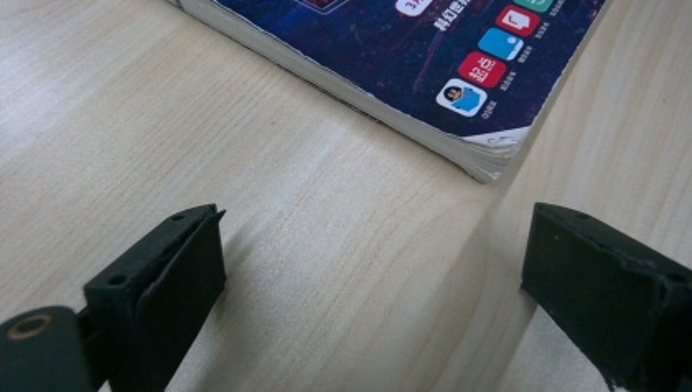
How far from the camera would you say the point at [414, 155] is in cm? Answer: ~11.5cm
depth of the point at [251, 201]
Use cm. Answer: ~10.9cm
What is the distance between the camera and the point at [180, 178] in cm? Answer: ~11.2cm
Estimate the camera's range to the point at [467, 126]. Use cm. Answer: ~11.1cm
quick q: the point at [429, 165] under 20cm from the cam? Answer: yes
Between the point at [261, 191] and the point at [94, 15], what's closest to the camera? Answer: the point at [261, 191]
What is the Euclidean distance between the point at [467, 126] and the point at [180, 178] in cm? Answer: ~9.1cm
